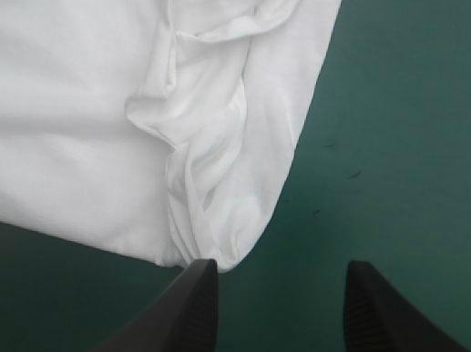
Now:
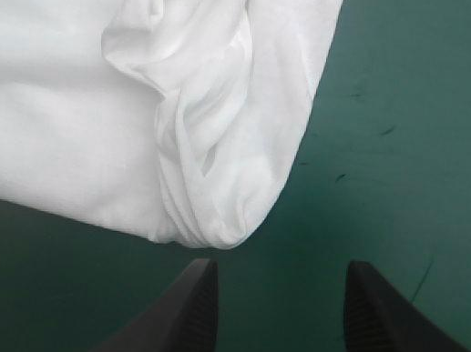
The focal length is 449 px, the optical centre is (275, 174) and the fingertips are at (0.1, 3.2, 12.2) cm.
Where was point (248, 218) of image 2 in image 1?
[240, 247]
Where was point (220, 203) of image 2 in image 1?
[217, 234]
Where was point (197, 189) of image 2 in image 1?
[199, 224]
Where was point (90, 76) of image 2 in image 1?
[112, 130]
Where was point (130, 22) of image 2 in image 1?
[151, 93]
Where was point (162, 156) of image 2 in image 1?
[171, 197]
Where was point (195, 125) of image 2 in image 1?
[199, 171]
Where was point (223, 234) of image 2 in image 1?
[220, 260]
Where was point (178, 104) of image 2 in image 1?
[186, 156]
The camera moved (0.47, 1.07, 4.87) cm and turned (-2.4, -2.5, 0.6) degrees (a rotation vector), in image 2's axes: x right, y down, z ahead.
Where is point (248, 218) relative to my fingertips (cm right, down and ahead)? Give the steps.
Same point in image 1: (240, 247)
Lens distortion: small, but the shift is too small to rely on once the turn is undone
Estimated depth: about 21.2 cm
Right of the camera = (x - centre x) * depth / focal length = (248 - 275) * 21.2 / 449 = -1.3 cm
Down from the camera = (y - centre y) * depth / focal length = (218 - 174) * 21.2 / 449 = 2.1 cm
Offset = (right, down, depth) - fingertips = (-1.3, 2.1, 21.2) - (0.1, 3.2, 12.2) = (-1.4, -1.1, 9.0) cm
Between the fingers? no
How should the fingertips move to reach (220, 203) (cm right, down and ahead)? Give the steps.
Same point in image 1: (217, 234)
Lens distortion: small
With the camera's turn undone = (217, 234) rotated by (2.4, 2.5, -0.6) degrees = (238, 215)
Shift in x = 238 - 220 = 18 px
Pixels from centre = 238 - 275 = -37 px
Depth = (focal length * move right - pixels from centre * move ahead) / shift = (449 * 0.47 - (-37) * 4.87) / 18 = (211.03 - (-180.19)) / 18 = 391.22 / 18 = 21.7 cm
Right of the camera = (x - centre x) * depth / focal length = (220 - 275) * 21.7 / 449 = -2.7 cm
Down from the camera = (y - centre y) * depth / focal length = (203 - 174) * 21.7 / 449 = 1.4 cm
Offset = (right, down, depth) - fingertips = (-2.7, 1.4, 21.7) - (0.1, 3.2, 12.2) = (-2.8, -1.8, 9.5) cm
Between the fingers? no
